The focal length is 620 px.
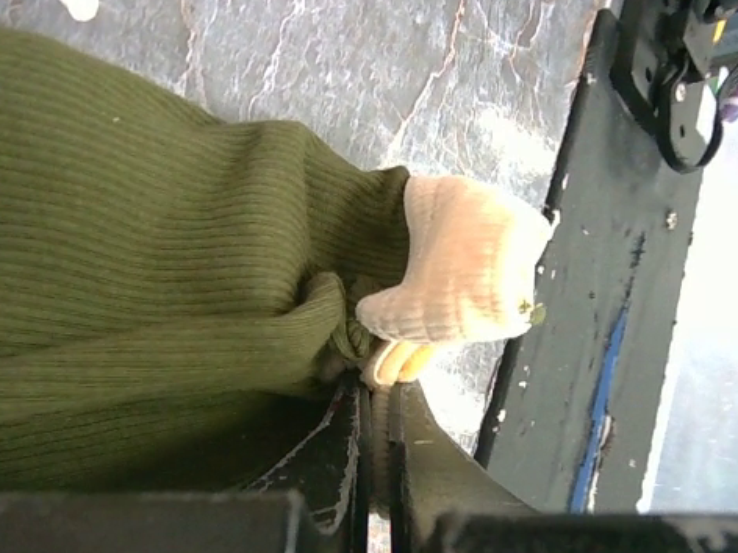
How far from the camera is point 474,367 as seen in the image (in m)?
0.191

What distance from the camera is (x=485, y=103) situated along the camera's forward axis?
19.6cm

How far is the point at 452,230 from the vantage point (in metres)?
0.122

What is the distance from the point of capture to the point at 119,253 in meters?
0.094

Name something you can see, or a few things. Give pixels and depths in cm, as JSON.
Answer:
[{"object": "desk", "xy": [349, 27], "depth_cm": 15.9}, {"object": "cream waistband", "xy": [462, 269], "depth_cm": 11.5}, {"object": "underwear", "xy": [114, 246], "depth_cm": 9.4}]

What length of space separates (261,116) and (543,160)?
116 mm

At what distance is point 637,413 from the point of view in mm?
260

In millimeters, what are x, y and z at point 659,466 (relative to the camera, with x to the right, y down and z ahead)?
(135, 89, 276)

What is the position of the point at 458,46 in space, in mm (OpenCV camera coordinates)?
(27, -69, 188)

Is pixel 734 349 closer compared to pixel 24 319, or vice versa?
pixel 24 319

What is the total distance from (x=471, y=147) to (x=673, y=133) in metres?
0.116

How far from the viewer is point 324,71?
0.153m

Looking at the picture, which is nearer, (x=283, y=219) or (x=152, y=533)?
(x=152, y=533)

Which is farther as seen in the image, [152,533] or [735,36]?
[735,36]

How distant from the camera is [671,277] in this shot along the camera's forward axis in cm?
28.3

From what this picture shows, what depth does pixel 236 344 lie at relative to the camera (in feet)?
0.310

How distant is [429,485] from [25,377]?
0.174ft

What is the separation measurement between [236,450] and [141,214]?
53mm
